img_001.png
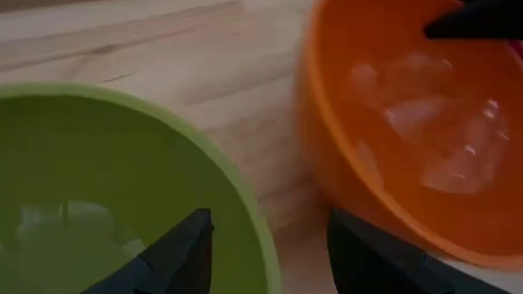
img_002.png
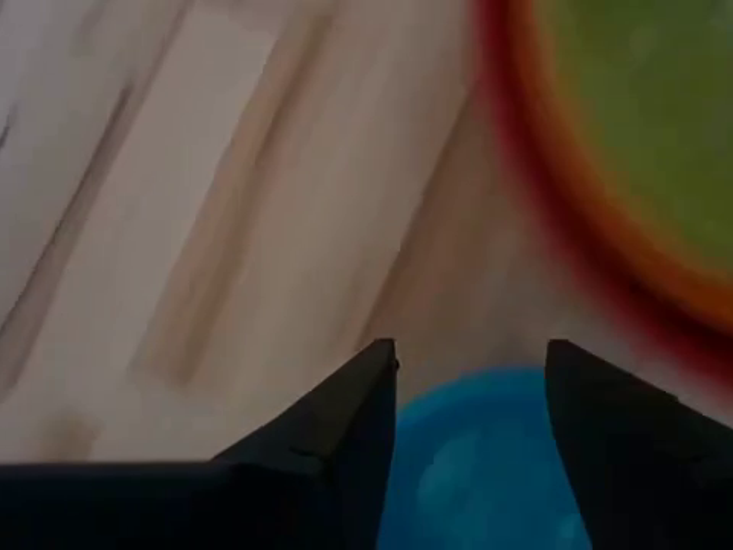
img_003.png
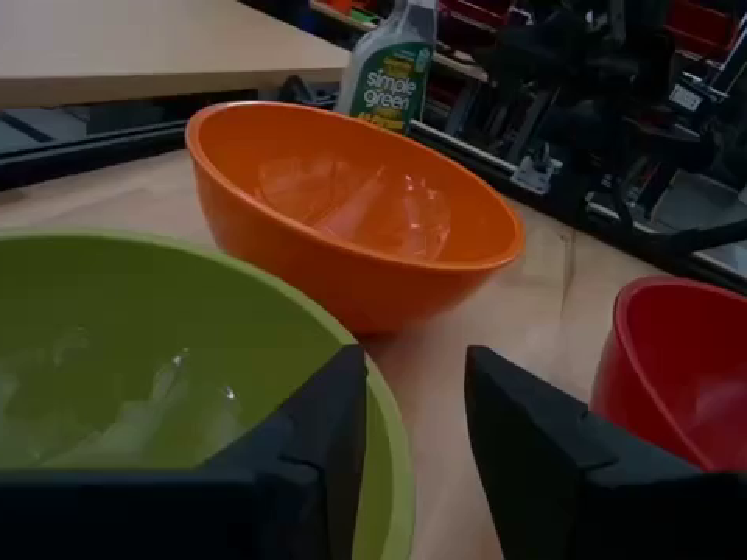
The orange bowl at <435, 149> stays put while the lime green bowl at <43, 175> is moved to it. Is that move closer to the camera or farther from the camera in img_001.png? farther
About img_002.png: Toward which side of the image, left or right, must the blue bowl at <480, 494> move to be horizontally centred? left
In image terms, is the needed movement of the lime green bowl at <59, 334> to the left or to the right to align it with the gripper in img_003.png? right
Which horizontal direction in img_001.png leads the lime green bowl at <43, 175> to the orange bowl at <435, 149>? right
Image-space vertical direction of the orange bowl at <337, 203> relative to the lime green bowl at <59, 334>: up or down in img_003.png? up
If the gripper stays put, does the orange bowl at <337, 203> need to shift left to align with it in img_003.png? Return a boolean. False
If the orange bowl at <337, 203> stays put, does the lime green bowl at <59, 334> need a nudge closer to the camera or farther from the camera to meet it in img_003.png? farther
